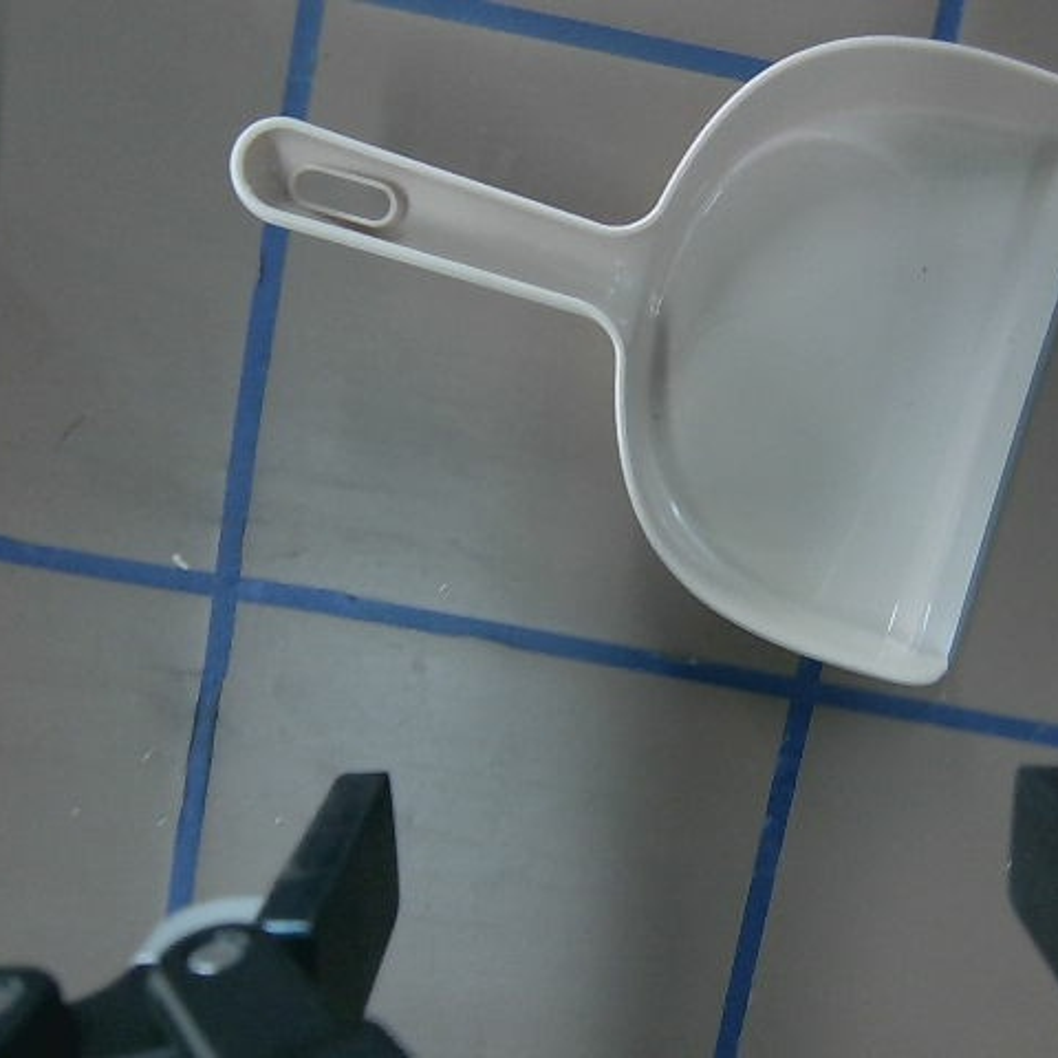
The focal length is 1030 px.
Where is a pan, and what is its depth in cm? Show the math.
Location: (827, 307)
Opposite edges: (234, 146), (1027, 395)
Span in the image = sqrt((1027 - 234)^2 + (395 - 146)^2) = 831 px
Real span: about 30.2 cm
Distance = focal length * real span / span in the image = 1030 * 30.2 / 831 = 37.4 cm
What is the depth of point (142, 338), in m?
0.40
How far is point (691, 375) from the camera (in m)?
0.41
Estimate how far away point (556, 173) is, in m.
0.40
